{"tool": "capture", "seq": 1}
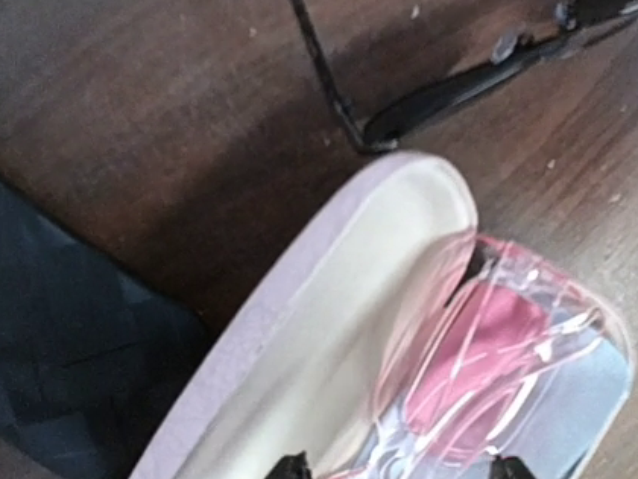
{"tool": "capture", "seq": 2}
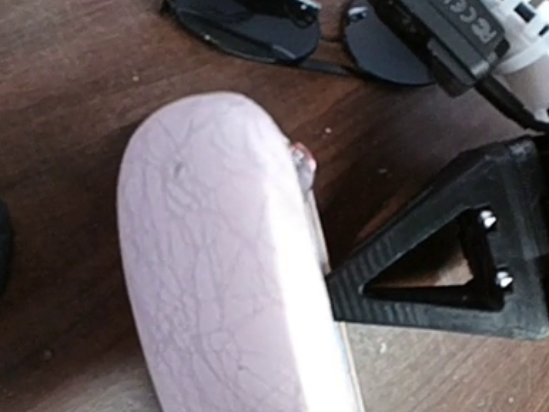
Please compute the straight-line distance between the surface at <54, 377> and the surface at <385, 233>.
12.1 cm

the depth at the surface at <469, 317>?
14.6 cm

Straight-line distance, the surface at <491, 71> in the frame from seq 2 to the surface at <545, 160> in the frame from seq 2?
3.6 cm

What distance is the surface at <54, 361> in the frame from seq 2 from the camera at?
14.3 cm

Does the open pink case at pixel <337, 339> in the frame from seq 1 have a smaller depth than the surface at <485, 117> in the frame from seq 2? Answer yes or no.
yes

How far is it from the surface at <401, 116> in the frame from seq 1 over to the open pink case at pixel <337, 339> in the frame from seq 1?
7.0 cm

